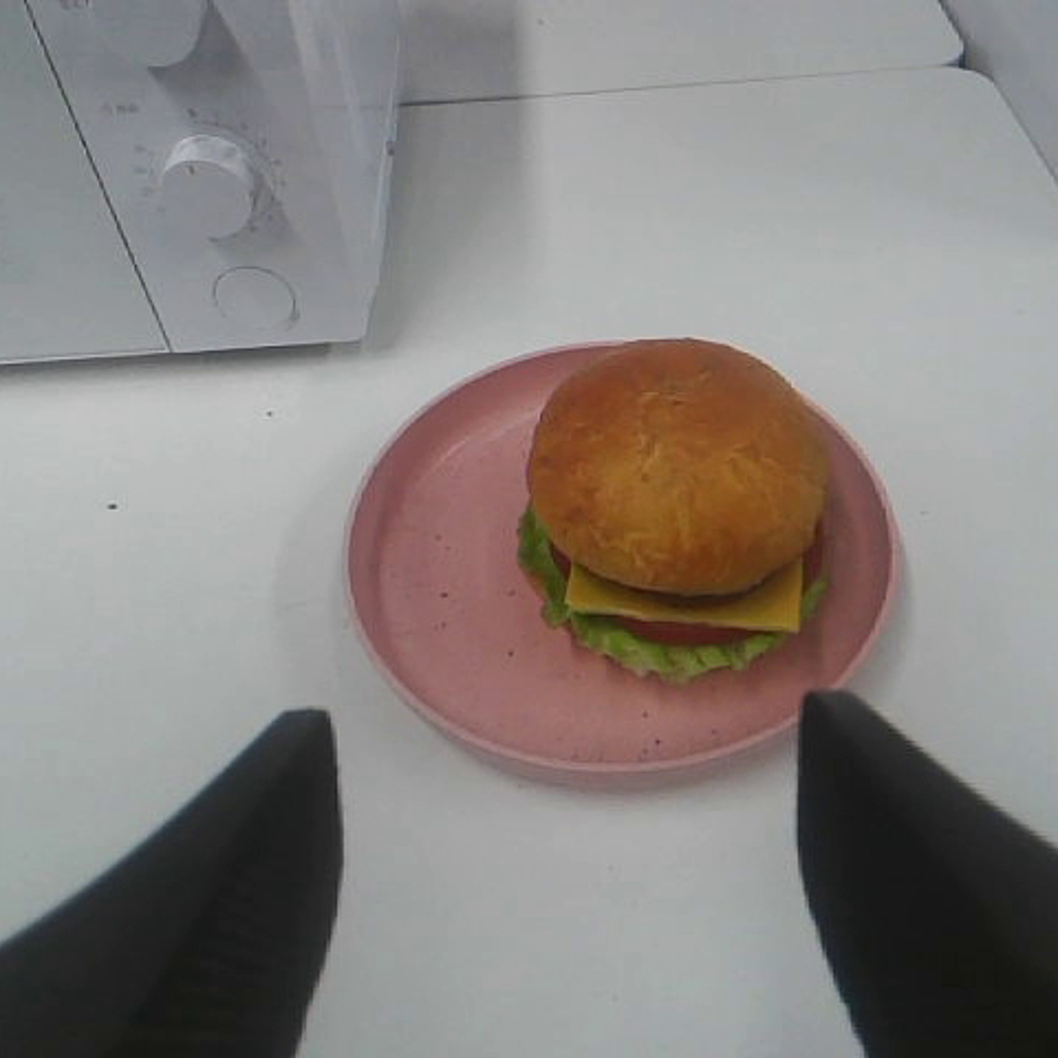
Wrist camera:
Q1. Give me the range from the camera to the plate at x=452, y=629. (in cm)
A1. 41.7cm

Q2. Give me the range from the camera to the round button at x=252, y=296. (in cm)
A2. 48.9cm

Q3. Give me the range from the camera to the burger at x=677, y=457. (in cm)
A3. 33.8cm

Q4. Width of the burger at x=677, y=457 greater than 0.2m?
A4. No

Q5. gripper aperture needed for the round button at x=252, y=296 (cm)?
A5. 3.5cm

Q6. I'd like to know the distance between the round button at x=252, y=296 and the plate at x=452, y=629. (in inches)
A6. 7.2in

